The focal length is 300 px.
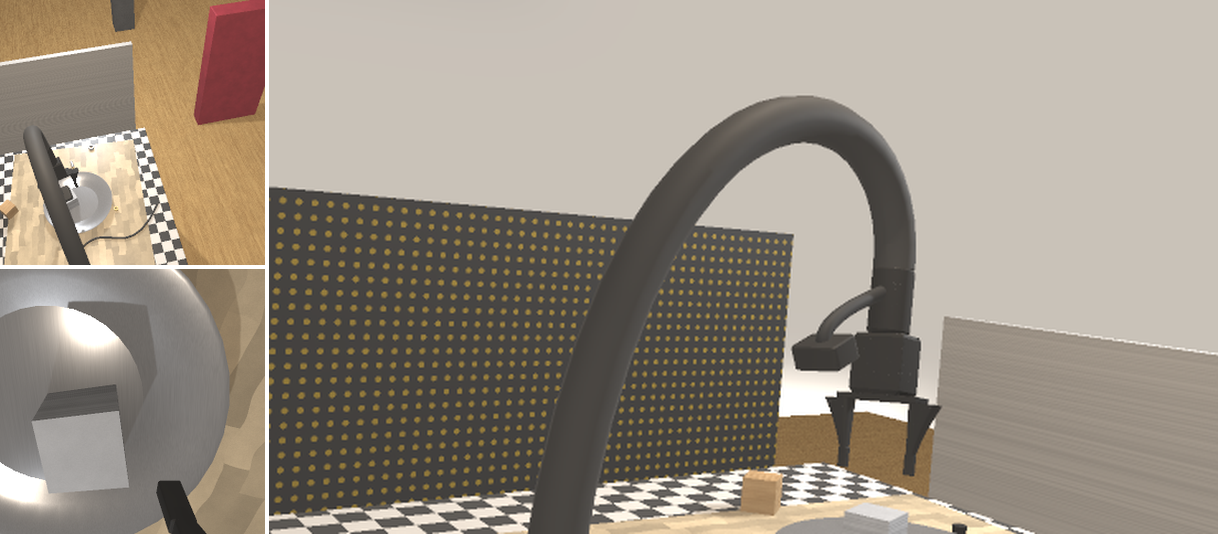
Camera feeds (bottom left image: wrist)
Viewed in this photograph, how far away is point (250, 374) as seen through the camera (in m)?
0.209

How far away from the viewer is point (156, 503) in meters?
0.216

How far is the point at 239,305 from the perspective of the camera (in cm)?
19.3

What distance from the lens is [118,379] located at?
198mm

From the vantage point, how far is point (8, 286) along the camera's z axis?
0.547 feet

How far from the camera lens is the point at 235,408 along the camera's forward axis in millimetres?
217

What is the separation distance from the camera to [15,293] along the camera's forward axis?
17.0cm

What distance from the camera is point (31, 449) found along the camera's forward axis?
211mm
